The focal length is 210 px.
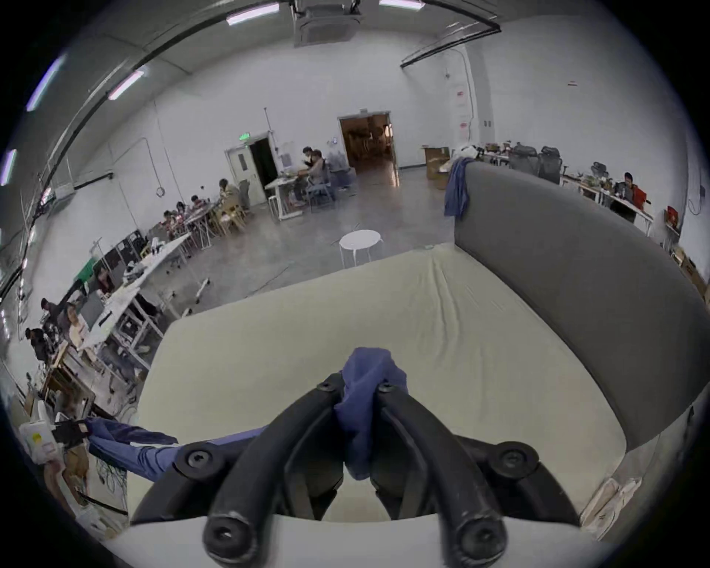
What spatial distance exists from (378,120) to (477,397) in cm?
740.8

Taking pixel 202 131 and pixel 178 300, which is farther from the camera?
pixel 202 131

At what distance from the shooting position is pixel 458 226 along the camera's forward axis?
3.533 feet

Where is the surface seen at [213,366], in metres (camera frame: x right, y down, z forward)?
(-0.641, 0.373, 0.770)

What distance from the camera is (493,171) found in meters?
0.687

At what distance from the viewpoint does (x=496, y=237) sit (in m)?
0.813

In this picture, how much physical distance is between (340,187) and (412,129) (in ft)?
11.327

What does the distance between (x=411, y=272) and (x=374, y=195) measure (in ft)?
12.116

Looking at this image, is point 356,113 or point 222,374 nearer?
point 222,374

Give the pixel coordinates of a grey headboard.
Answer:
(575, 276)

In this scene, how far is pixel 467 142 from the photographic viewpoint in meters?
5.399

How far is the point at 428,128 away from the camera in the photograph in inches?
220.02

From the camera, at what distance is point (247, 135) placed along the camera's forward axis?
15.071 ft

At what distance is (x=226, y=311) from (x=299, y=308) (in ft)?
1.646

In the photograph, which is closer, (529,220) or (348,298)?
(529,220)

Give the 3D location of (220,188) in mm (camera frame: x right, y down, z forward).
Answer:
(-3272, -2350, 4113)

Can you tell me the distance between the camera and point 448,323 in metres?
0.751

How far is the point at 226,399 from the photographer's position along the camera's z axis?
63.1cm
